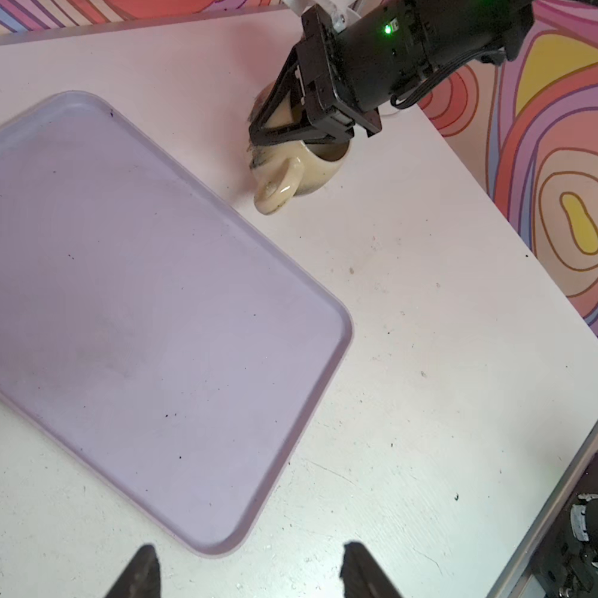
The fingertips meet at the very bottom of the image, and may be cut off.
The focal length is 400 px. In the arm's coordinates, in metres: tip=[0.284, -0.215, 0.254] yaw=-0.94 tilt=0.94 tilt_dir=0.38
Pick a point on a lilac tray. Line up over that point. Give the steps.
Lilac tray: at (58, 255)
Going straight down, the gripper lands at: (144, 552)
Error right in the picture ≈ -0.098 m
Error up in the picture ≈ 0.223 m
Picture right, in the arm's axes = (cos(yaw), sin(yaw)) = (cos(-0.94), sin(-0.94)) = (0.590, -0.808)
Picture up, in the arm's axes = (-sin(yaw), cos(yaw)) = (0.808, 0.590)
Move = error right · picture right + error up · picture up = -0.098 · (0.590, -0.808) + 0.223 · (0.808, 0.590) = (0.122, 0.211) m
Target = tip + move = (0.284, -0.215) + (0.122, 0.211) = (0.406, -0.004) m
Distance to move = √(0.122² + 0.211²) = 0.244 m
Lined up to begin with (within 0.02 m)? 0.244 ≥ 0.02, so no
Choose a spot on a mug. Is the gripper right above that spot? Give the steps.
Mug: at (294, 166)
Going straight down, the gripper lands at: (144, 552)
Error right in the picture ≈ 0.091 m
Error up in the picture ≈ 0.295 m
Picture right, in the arm's axes = (cos(yaw), sin(yaw)) = (cos(-0.94), sin(-0.94)) = (0.590, -0.808)
Picture up, in the arm's axes = (-sin(yaw), cos(yaw)) = (0.808, 0.590)
Move = error right · picture right + error up · picture up = 0.091 · (0.590, -0.808) + 0.295 · (0.808, 0.590) = (0.292, 0.101) m
Target = tip + move = (0.284, -0.215) + (0.292, 0.101) = (0.576, -0.114) m
Distance to move = √(0.292² + 0.101²) = 0.309 m
Lined up (within 0.02 m)? 0.309 ≥ 0.02, so no
